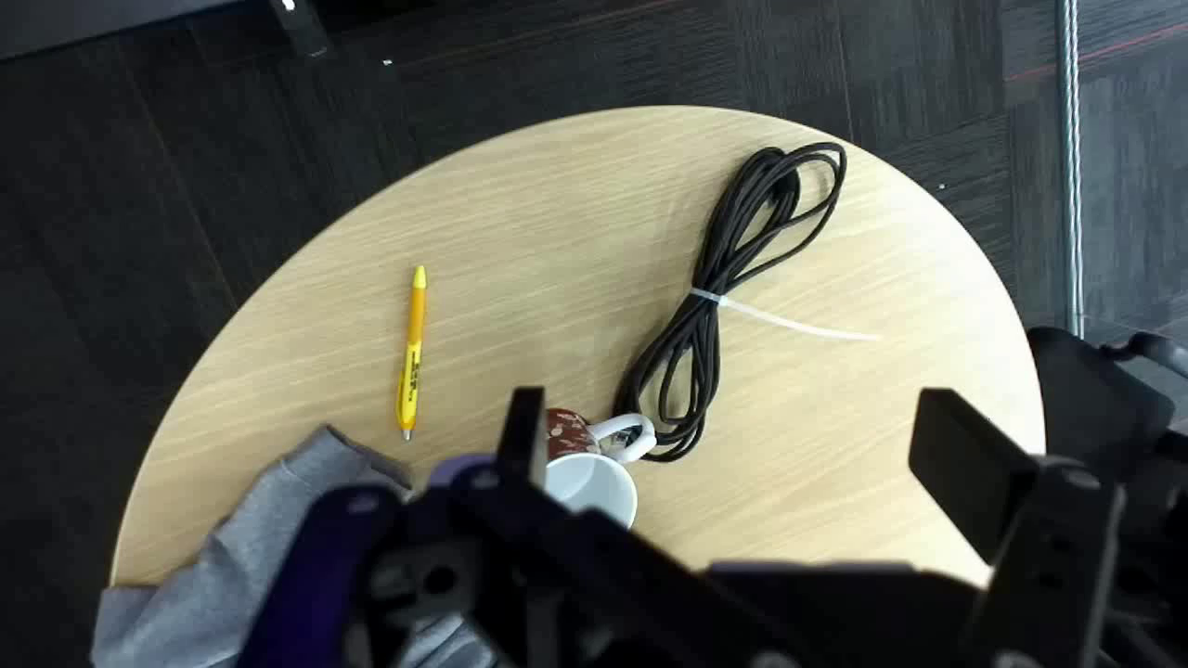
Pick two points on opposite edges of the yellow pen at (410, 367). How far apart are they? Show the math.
Physical size ≈ 13.7 cm
Opposite edges: (404, 439), (419, 266)
Size in pixels = √((419 − 404)² + (439 − 266)²) = 174 px
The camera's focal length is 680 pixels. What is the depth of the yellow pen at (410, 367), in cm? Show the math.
Distance from the camera = focal length × physical size ÷ size in pixels = 680 × 13.7 ÷ 174 = 53.5 cm
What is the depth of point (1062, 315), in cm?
170.4
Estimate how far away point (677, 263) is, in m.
0.577
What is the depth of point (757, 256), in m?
0.603
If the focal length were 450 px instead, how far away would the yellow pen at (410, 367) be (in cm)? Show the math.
Distance from the camera = focal length × physical size ÷ size in pixels = 450 × 13.7 ÷ 174 = 35.4 cm
